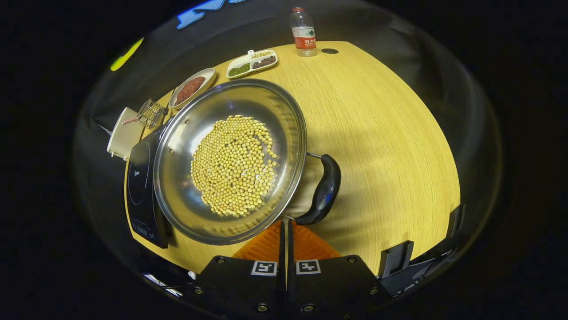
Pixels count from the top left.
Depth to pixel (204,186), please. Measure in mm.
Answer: Approx. 210 millimeters
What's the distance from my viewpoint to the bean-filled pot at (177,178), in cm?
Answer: Approx. 21.3 centimeters
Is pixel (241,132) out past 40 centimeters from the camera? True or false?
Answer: False
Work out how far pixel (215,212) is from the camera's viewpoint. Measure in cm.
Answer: Approx. 18.9 centimeters
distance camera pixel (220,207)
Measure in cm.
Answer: Approx. 19.2 centimeters
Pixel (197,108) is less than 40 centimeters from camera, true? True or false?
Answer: True
